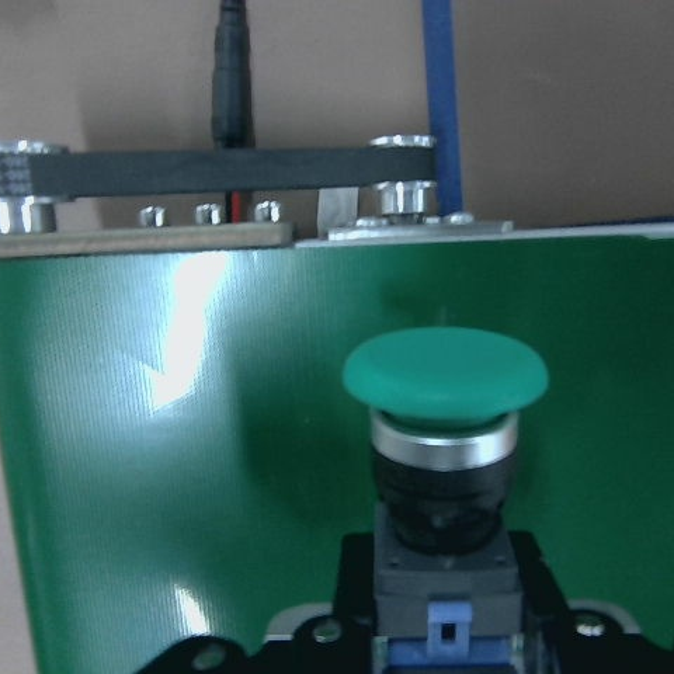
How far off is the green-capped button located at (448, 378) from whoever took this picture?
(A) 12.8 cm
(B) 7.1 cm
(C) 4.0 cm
A
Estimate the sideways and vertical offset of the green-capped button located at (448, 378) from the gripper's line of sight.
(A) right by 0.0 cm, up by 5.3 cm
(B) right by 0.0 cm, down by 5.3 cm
A
